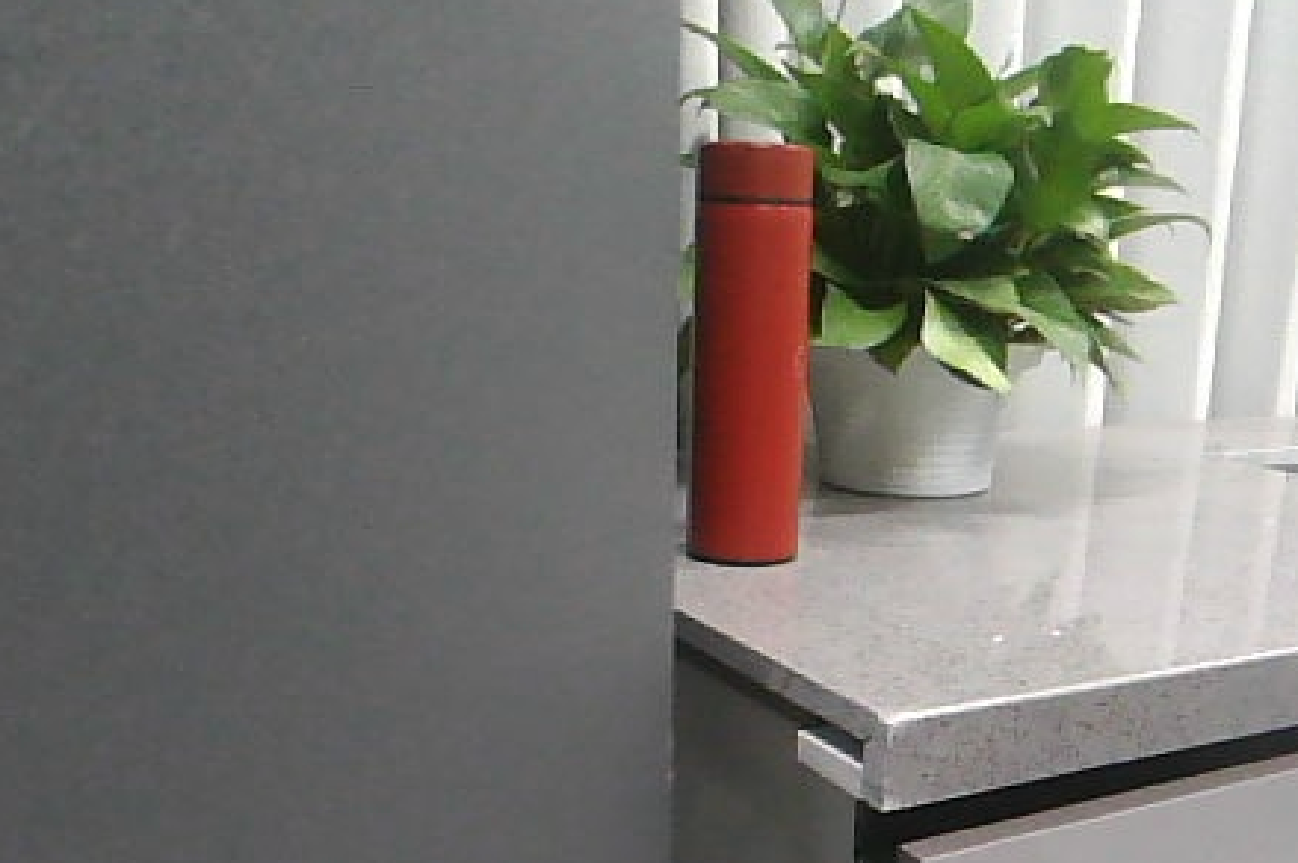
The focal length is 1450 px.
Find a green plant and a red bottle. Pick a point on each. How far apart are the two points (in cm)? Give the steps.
Green plant: pixel (974, 211), depth ≈ 97.3 cm
Red bottle: pixel (752, 184), depth ≈ 83.3 cm
Difference across the image ≈ 14.9 cm
Depth difference = 97.3 - 83.3 = 14.0 cm
Total distance = sqrt(difference across the image^2 + depth difference^2) = sqrt(14.9^2 + 14.0^2) = 20.4 cm
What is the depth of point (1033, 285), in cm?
102.1
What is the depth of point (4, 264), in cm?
33.7
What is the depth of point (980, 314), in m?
1.006
